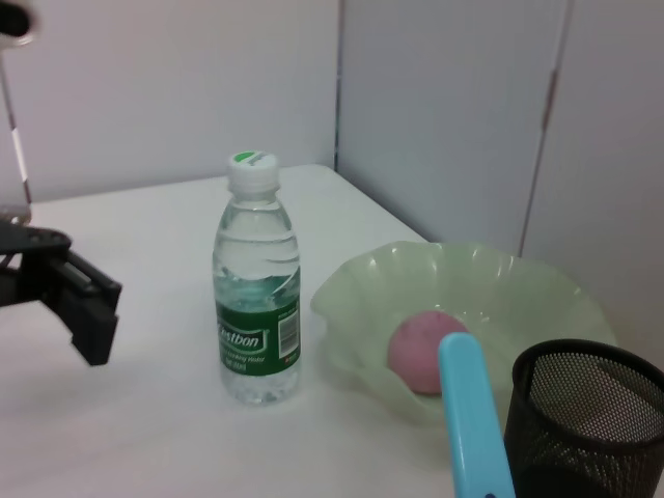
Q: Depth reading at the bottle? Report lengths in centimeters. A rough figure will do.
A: 41
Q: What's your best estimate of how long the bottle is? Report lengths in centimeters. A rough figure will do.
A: 18
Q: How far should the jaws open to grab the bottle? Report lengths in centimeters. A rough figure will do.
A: 6
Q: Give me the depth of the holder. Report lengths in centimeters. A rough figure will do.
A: 36
